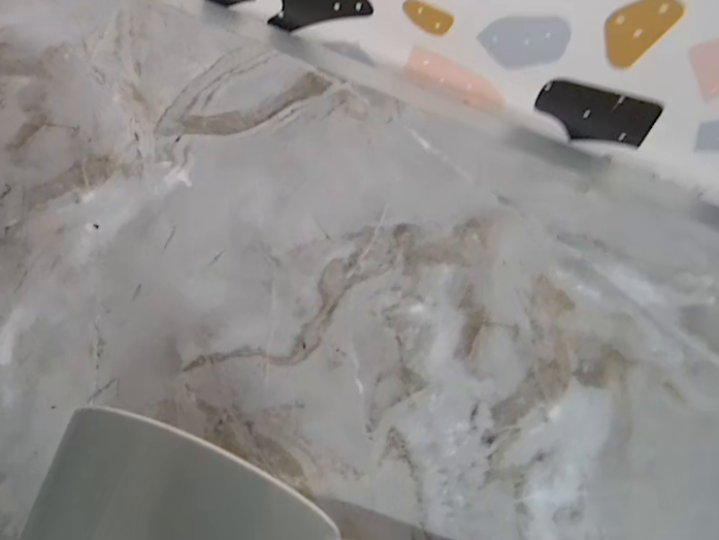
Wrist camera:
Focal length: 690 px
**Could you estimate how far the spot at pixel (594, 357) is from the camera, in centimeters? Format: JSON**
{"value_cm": 33.2}

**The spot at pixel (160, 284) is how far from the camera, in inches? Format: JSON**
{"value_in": 10.5}

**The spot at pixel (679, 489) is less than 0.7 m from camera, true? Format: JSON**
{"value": true}

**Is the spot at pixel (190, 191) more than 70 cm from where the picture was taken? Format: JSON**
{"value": false}

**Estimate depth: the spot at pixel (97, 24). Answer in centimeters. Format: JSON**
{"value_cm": 31.1}

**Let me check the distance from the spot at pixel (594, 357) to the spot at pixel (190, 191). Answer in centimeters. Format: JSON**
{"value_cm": 17.8}

